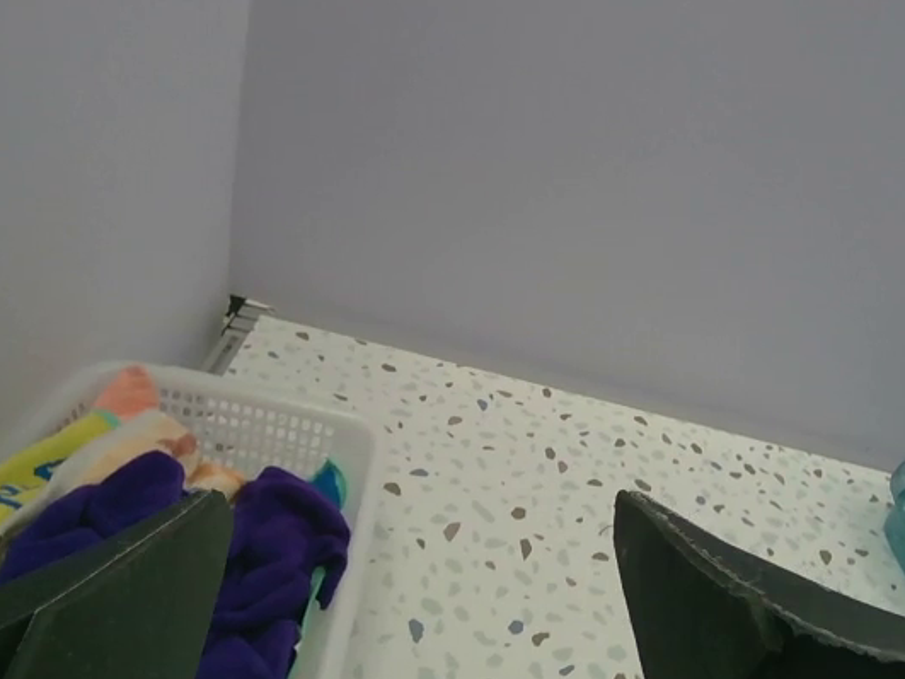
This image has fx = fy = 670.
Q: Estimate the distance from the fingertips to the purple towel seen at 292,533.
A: 13.2 in
